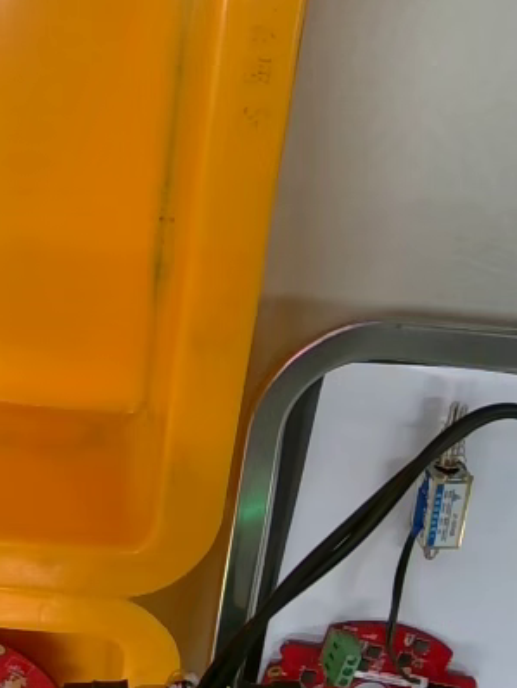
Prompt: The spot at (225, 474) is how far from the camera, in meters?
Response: 0.161 meters

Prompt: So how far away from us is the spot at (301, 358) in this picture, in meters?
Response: 0.195 meters

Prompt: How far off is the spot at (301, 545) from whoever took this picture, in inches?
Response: 9.9 inches

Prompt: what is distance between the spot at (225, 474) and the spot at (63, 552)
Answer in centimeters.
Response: 4.7 centimeters

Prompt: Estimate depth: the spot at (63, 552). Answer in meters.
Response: 0.165 meters

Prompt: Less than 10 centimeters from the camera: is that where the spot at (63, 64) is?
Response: No

